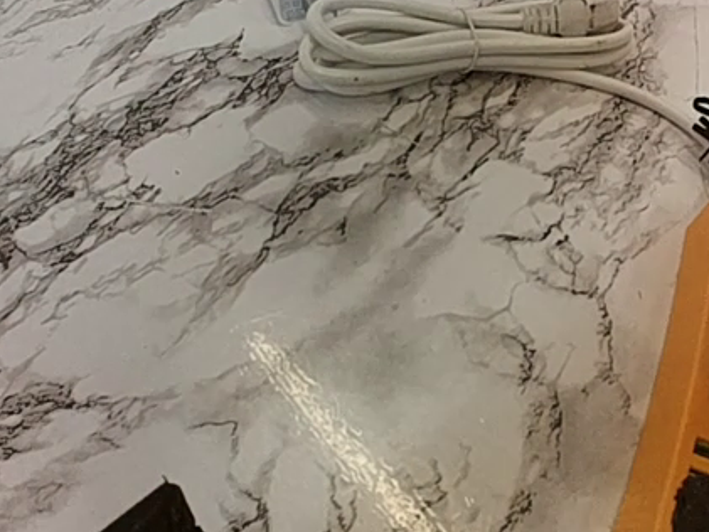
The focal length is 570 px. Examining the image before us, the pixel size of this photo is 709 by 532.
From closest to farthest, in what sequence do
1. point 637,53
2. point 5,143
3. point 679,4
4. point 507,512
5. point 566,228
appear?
point 507,512 → point 566,228 → point 5,143 → point 637,53 → point 679,4

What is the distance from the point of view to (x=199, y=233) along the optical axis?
8.52 inches

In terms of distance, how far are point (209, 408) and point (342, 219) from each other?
0.086m

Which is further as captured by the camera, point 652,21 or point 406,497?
point 652,21

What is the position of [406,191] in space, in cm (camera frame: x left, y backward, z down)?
(-2.1, -22.4, -3.0)

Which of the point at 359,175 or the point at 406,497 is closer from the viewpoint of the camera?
the point at 406,497

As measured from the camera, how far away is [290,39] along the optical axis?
27.6cm

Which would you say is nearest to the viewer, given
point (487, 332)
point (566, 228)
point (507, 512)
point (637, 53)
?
point (507, 512)

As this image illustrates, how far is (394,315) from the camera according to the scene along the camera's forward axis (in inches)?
7.75

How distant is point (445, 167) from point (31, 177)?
18.8cm

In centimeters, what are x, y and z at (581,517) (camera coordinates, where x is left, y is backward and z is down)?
(-6.9, -15.8, 8.1)

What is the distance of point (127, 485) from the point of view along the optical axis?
16.8 centimetres

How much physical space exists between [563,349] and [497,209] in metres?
0.062

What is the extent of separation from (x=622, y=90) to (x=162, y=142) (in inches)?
8.64

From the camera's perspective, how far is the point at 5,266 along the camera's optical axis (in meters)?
0.210

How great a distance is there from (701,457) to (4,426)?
0.748 feet

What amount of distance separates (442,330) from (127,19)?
0.827 feet

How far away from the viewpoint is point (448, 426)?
176 mm

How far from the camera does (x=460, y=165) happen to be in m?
0.230

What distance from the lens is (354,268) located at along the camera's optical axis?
20.7 centimetres

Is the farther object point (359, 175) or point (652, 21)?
point (652, 21)

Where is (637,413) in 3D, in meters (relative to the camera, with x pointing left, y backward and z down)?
(-0.095, -0.173, 0.052)

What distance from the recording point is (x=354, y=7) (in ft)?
0.771
